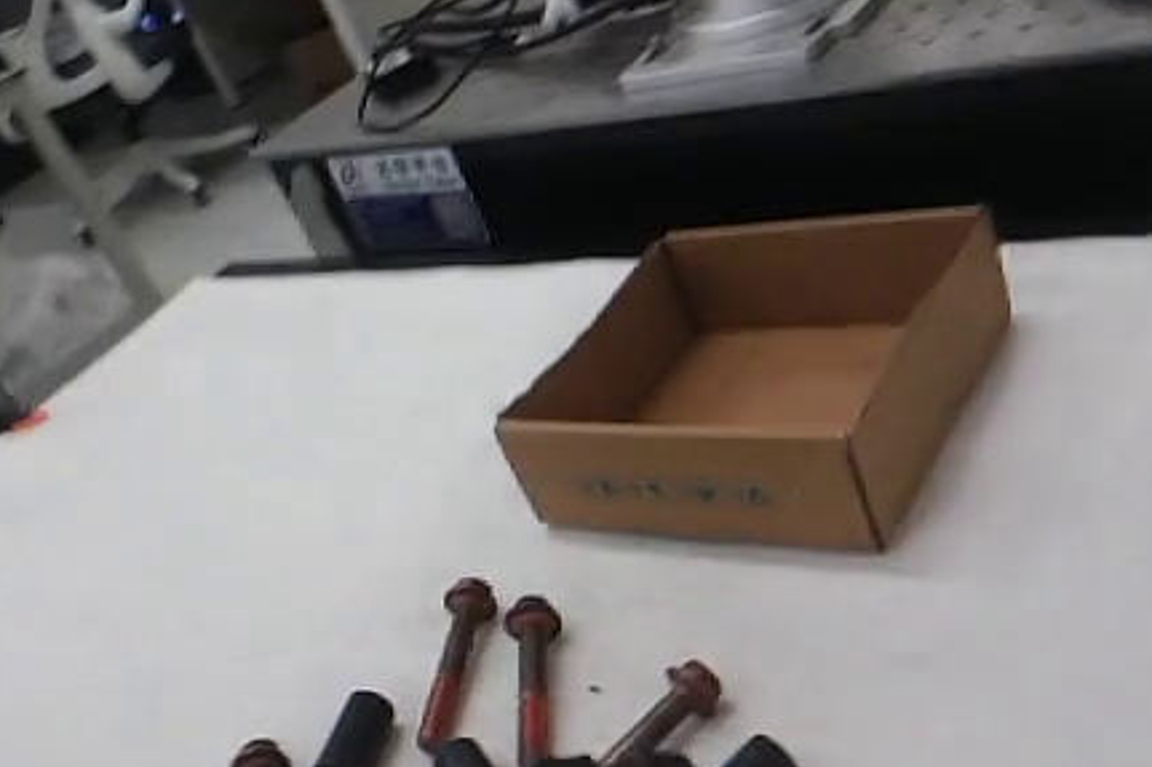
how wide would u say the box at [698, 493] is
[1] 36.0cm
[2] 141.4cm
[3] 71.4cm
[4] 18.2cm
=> [4]
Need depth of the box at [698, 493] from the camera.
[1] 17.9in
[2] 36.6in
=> [1]
